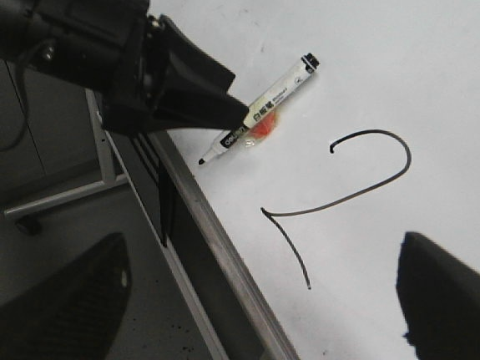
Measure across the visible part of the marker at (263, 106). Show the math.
Actual size ≈ 13.4 cm
Edge pixels: (201, 164), (315, 58)
Apparent size = √((315 − 201)² + (164 − 58)²) = 156 px
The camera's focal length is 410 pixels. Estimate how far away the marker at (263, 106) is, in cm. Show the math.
Distance from the camera = focal length × actual size / apparent size = 410 × 13.4 / 156 = 35.2 cm
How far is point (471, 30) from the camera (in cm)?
28.9
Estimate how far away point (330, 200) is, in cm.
31.5
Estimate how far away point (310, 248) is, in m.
0.31
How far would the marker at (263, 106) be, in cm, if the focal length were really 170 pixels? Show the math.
Distance from the camera = focal length × actual size / apparent size = 170 × 13.4 / 156 = 14.6 cm
